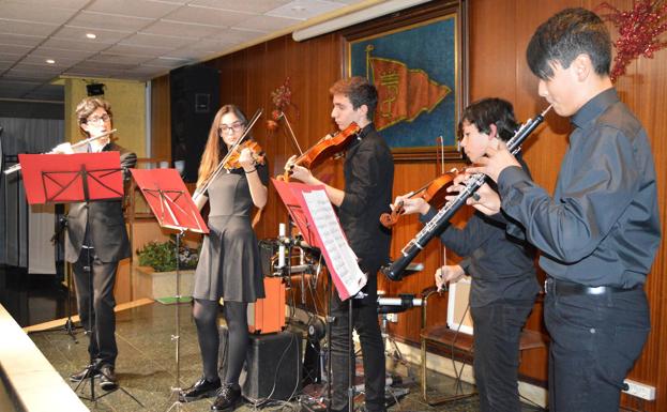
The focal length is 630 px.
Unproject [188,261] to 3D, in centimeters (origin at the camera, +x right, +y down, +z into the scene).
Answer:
(-166, 64, 727)

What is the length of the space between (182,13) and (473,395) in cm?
384

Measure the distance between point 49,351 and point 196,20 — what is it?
3.05m

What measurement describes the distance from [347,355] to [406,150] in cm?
203

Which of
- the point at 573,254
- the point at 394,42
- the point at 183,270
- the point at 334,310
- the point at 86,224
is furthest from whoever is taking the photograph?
the point at 183,270

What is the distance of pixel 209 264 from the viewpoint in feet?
11.3

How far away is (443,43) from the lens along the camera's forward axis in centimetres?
437

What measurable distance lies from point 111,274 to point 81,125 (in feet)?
3.10

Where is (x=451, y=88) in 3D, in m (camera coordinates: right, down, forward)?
(0.80, -0.80, 4.32)

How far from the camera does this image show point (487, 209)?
7.19ft

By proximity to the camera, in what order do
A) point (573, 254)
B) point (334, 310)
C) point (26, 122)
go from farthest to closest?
point (26, 122), point (334, 310), point (573, 254)

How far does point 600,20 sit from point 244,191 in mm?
2151

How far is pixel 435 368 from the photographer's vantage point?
176 inches

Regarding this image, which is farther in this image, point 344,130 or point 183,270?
point 183,270

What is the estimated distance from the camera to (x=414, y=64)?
15.2ft

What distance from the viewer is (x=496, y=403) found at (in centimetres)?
231

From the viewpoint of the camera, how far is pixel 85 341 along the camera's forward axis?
5.07m

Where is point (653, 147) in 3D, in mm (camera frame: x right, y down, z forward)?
(1645, -303, 3254)

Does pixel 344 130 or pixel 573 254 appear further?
pixel 344 130

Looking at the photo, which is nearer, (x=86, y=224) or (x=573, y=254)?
(x=573, y=254)

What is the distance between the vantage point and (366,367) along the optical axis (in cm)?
315

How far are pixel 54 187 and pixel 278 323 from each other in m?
1.47

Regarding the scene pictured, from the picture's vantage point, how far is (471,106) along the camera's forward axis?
2.46 meters
